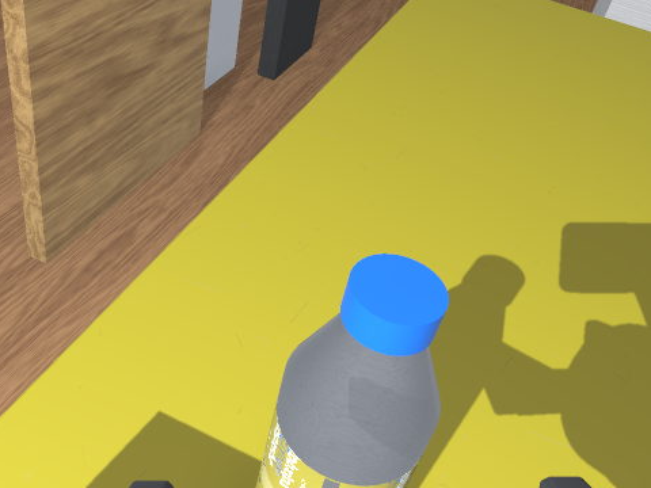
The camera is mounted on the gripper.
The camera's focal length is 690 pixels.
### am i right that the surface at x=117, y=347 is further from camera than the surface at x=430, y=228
Nope.

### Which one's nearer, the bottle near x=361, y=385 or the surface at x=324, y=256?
The bottle near x=361, y=385 is in front.

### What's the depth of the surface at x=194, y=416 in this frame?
Roughly 341mm from the viewpoint.

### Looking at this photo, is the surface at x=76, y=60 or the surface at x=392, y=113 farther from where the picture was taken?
The surface at x=76, y=60 lies farther out.

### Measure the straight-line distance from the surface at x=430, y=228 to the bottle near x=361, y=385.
About 301mm.

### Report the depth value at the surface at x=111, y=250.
The depth is 1515mm.

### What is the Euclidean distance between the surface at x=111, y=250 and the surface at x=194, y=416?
About 1244mm, straight-line.

